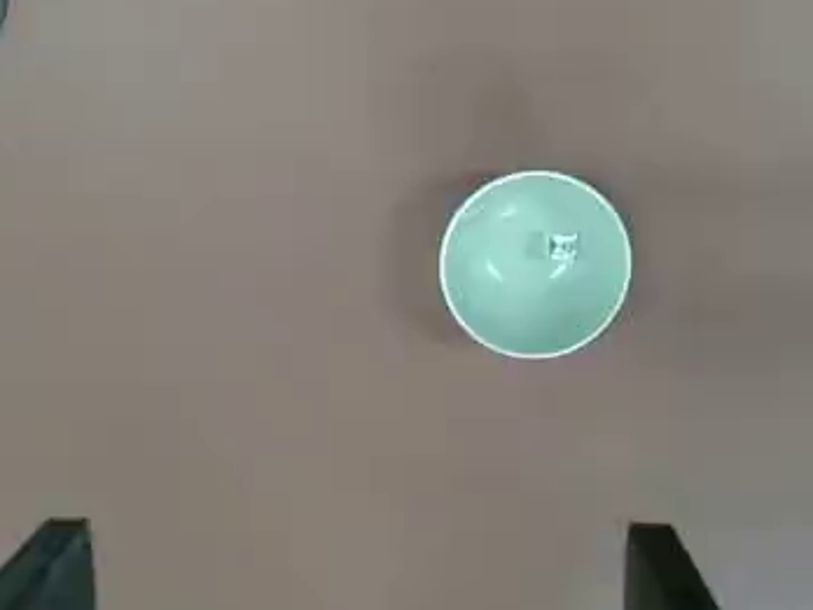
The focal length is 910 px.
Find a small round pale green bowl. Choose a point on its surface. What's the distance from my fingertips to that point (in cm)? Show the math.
Where the fingertips would meet: at (364, 538), depth ≈ 15.6 cm
Small round pale green bowl: at (536, 248), depth ≈ 61.3 cm
Ahead = object depth - fingertip depth = 61.3 - 15.6 = 45.7 cm
Right of the fingertips ≈ 9.1 cm
Down from the fingertips ≈ -4.8 cm
Distance = sqrt(ahead^2 + right^2 + down^2) = sqrt(45.7^2 + 9.1^2 + (-4.8)^2) = 46.8 cm
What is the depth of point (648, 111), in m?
0.608
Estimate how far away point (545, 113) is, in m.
0.610
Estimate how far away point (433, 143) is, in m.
0.614
